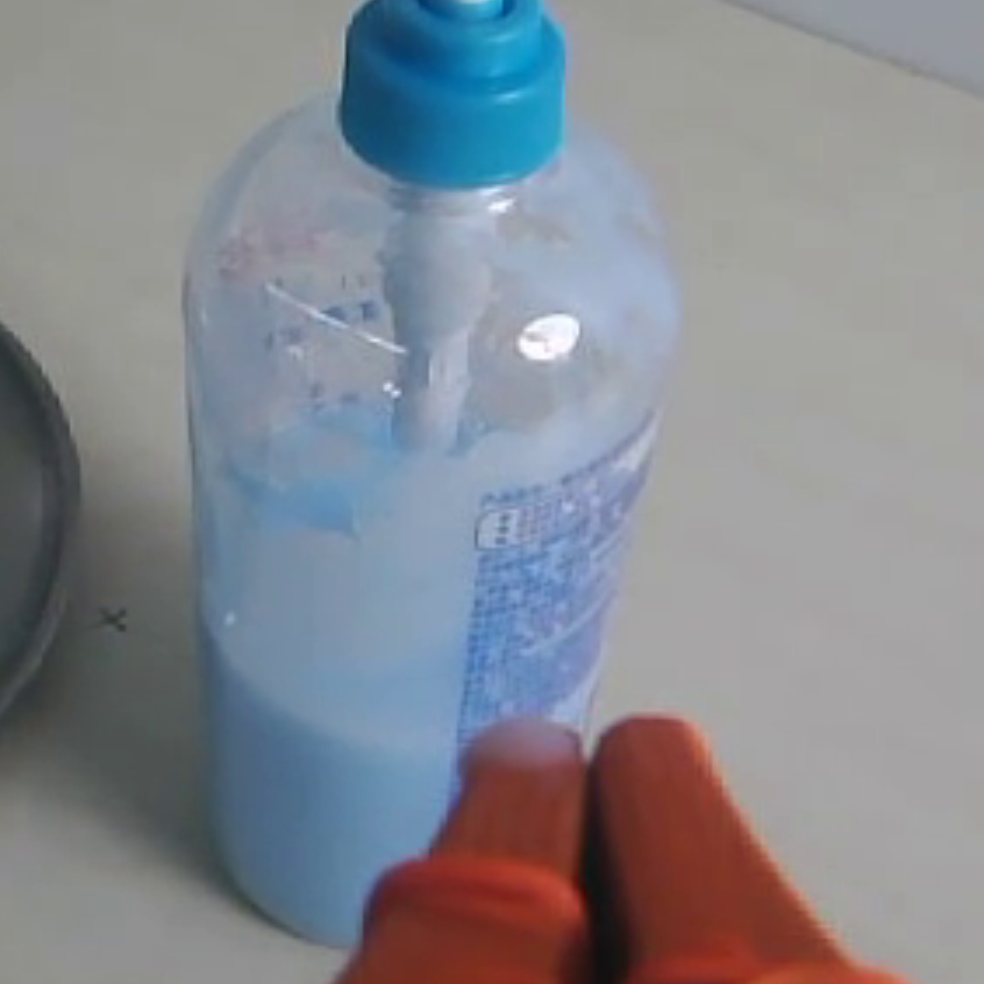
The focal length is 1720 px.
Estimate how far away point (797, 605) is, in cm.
46.3
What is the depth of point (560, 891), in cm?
9.3
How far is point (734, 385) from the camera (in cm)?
52.2
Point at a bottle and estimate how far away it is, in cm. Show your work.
Position in the image: (427, 277)
Opposite edges: (186, 298), (675, 298)
Size in the image = 675 − 186 = 489 px
Real size ≈ 8.1 cm
Depth = focal length × real size ÷ size in the image = 1720 × 8.1 ÷ 489 = 28.5 cm
